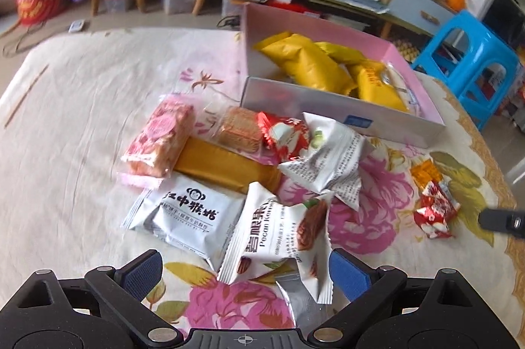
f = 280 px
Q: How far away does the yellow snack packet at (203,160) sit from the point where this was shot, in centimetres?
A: around 23.4 cm
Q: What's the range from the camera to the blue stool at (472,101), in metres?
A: around 0.861 m
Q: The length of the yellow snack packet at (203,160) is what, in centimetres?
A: around 8.7 cm
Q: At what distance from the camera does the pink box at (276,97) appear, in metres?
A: around 0.255 m
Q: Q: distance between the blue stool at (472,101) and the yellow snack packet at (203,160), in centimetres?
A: around 121.0 cm
